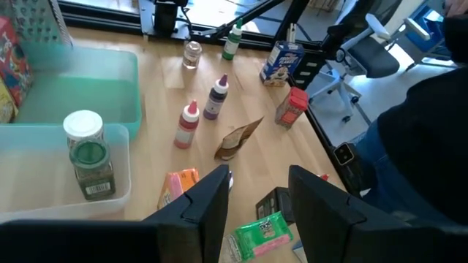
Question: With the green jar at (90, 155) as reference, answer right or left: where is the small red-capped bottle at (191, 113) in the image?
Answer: right

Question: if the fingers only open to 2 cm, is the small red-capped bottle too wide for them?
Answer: yes

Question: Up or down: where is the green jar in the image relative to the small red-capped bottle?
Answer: down

